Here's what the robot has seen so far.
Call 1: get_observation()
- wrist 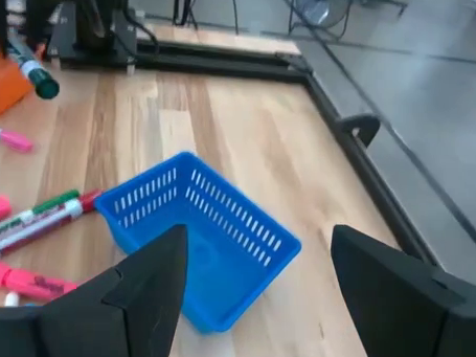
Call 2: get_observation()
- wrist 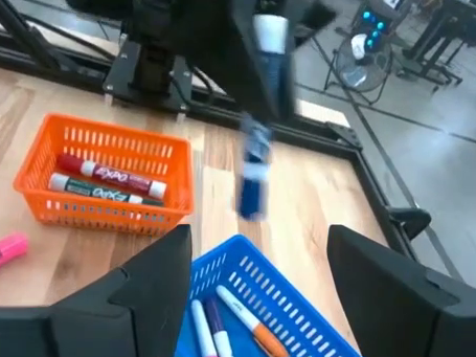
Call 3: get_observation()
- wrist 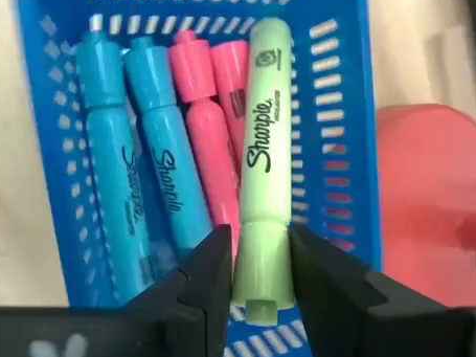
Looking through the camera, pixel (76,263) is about 0.1 m away.
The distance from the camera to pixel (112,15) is 0.1 m.
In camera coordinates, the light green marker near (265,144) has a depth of 0.1 m.
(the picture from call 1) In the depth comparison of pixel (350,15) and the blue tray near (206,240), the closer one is the blue tray near (206,240).
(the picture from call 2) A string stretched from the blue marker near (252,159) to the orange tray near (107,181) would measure 0.2 m.
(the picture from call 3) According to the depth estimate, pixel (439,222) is 0.2 m from the camera.
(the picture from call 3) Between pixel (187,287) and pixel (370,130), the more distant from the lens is pixel (370,130).
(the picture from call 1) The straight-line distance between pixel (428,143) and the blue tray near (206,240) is 2.4 m.
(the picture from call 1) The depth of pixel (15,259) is 0.3 m.
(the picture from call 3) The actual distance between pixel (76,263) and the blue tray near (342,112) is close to 0.1 m.
